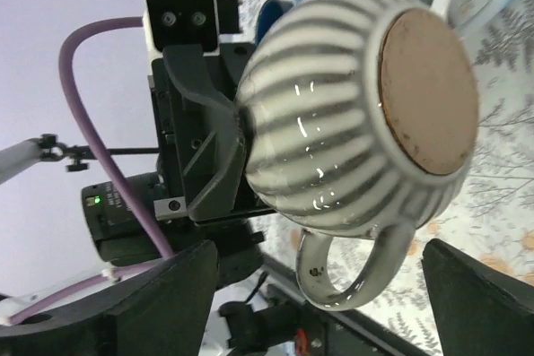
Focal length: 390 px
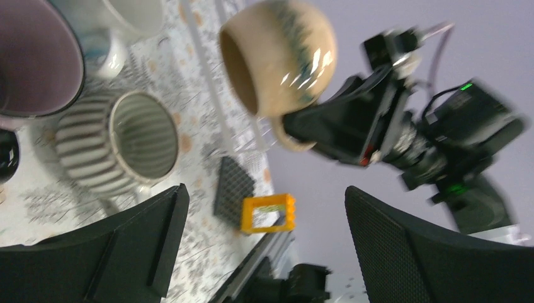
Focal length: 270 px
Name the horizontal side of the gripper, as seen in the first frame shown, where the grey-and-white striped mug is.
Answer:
right
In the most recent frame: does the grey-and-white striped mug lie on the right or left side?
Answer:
left
